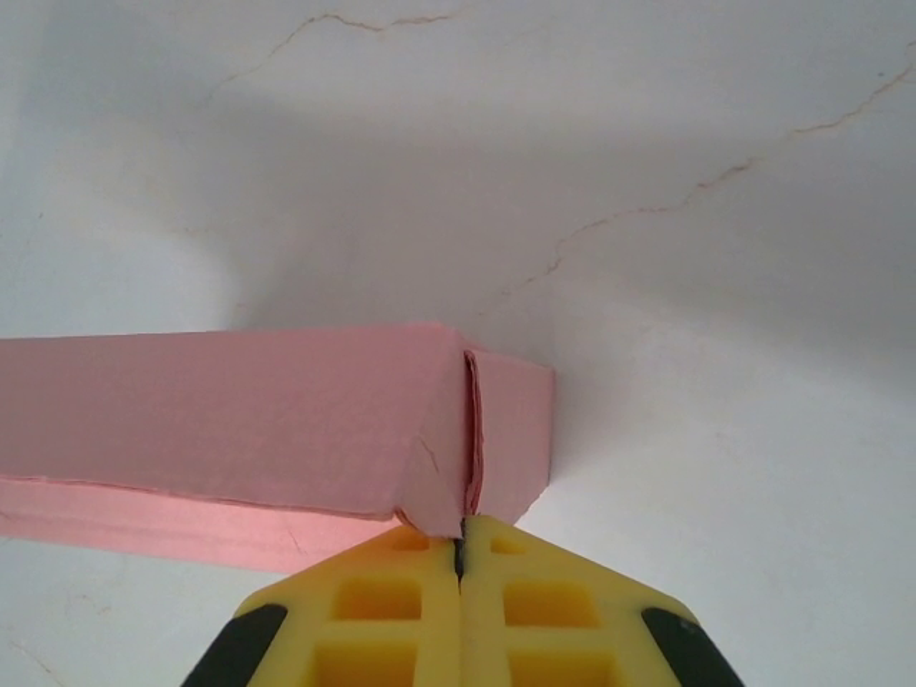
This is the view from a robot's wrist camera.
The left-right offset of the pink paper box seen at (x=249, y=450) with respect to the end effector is 33 mm left.
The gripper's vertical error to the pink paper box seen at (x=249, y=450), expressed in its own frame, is 19 mm up.
